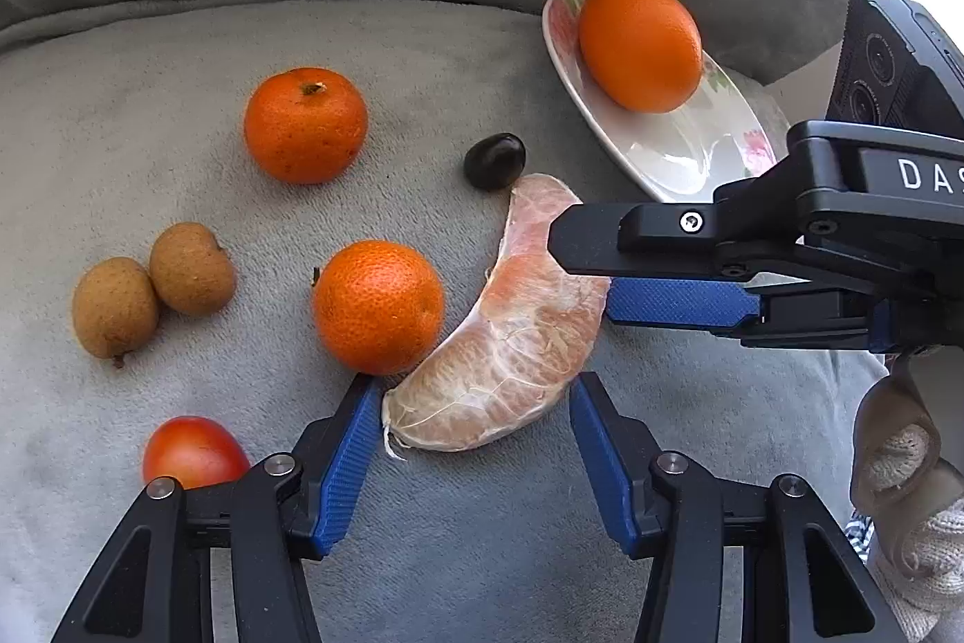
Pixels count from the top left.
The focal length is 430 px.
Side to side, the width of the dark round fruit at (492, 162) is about 2.5 centimetres.
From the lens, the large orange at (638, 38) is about 16.7 centimetres away.
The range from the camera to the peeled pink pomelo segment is 12.2 centimetres.
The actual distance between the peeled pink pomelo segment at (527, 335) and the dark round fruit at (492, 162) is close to 6.6 centimetres.
